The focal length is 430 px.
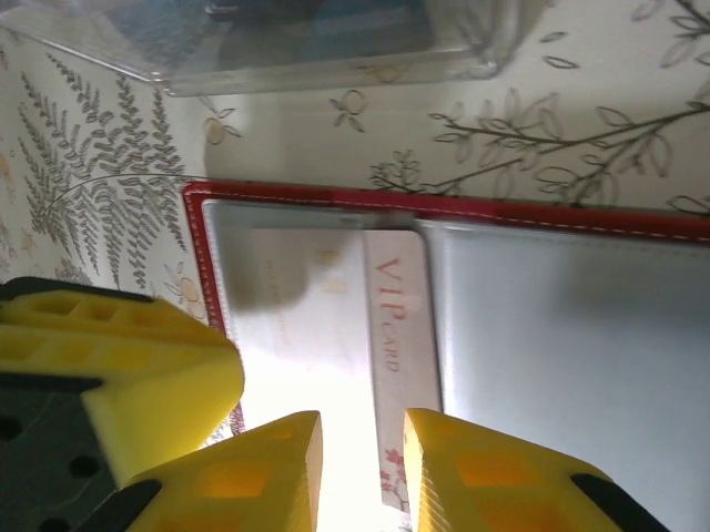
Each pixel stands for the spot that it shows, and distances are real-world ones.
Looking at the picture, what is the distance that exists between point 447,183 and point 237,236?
0.074m

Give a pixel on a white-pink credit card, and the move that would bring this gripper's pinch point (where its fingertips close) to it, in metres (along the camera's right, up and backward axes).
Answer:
[334, 321], offset (-0.008, 0.019, -0.034)

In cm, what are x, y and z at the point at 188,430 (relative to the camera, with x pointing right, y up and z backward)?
(-4.3, -4.2, -10.9)

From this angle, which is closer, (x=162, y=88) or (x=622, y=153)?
(x=622, y=153)

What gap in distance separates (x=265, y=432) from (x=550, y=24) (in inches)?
3.48

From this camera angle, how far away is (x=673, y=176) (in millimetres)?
72

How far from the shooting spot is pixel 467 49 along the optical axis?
0.083m

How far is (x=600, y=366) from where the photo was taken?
0.090 meters

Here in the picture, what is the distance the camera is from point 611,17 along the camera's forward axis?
0.069 metres

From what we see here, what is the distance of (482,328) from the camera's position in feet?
0.336

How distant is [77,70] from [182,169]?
64 mm

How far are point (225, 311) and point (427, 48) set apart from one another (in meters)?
0.111

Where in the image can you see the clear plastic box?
(334,45)

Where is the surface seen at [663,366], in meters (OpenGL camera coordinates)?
(0.059, -0.019, -0.083)

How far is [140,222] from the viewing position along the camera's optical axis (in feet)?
0.566

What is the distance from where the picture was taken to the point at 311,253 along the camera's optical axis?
0.124 m

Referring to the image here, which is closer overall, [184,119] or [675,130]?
[675,130]

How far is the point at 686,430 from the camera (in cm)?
8.5
